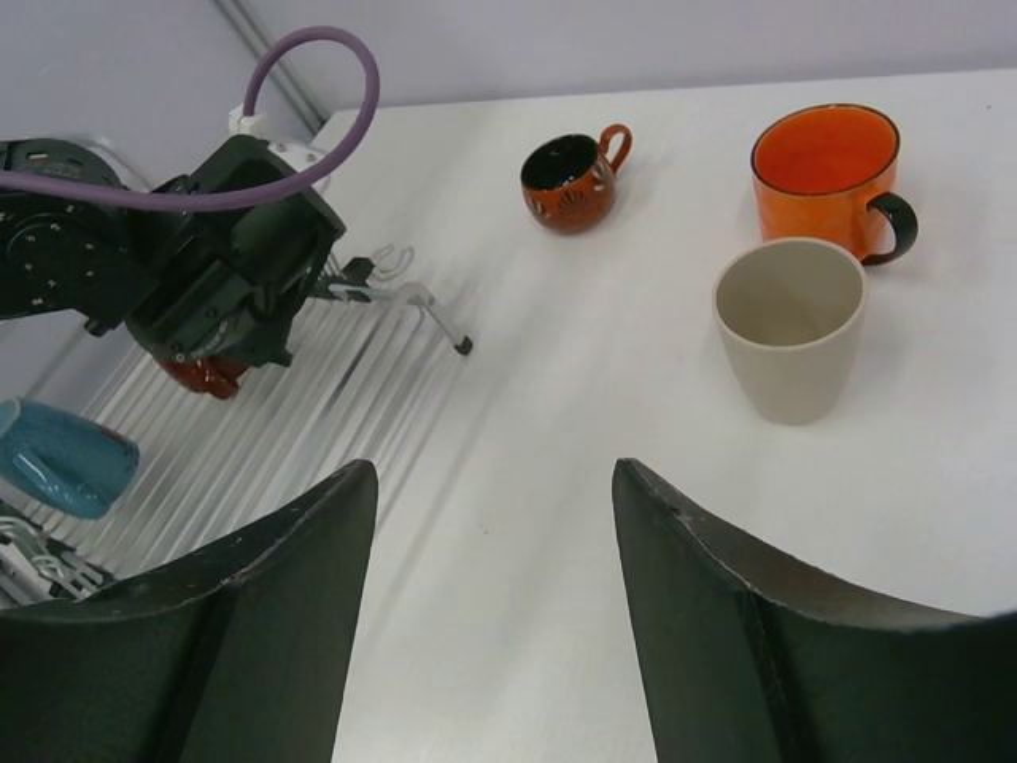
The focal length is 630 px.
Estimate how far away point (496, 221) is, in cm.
63.0
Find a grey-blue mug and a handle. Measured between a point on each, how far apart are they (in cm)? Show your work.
Grey-blue mug: at (61, 460), depth ≈ 51.3 cm
Handle: at (898, 213), depth ≈ 36.8 cm
Difference in the image plane ≈ 62.8 cm
Depth difference = 51.3 - 36.8 = 14.5 cm
Total distance = √(difference in the image plane² + depth difference²) = √(62.8² + 14.5²) = 64.5 cm
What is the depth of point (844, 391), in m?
0.40
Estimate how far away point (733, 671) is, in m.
0.07
